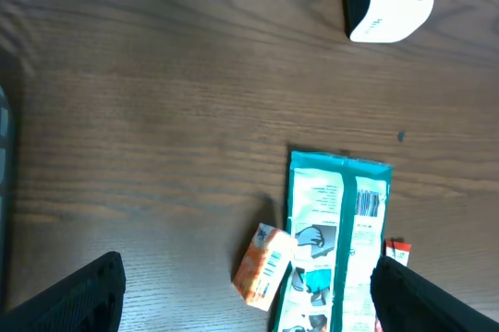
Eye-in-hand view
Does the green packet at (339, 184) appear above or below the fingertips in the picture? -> above
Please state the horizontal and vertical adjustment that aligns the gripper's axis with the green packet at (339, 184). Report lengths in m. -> right 0.099 / down 0.098
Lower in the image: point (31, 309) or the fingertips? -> point (31, 309)
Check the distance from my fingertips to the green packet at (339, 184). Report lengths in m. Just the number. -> 0.267
